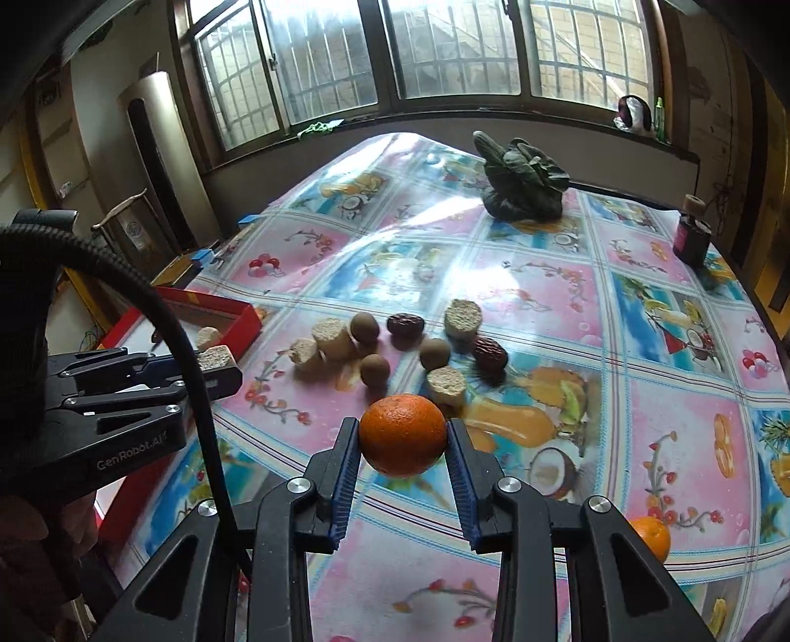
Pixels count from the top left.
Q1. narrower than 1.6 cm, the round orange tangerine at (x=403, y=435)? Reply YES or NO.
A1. NO

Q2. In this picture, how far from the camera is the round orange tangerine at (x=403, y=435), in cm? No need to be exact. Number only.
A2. 10

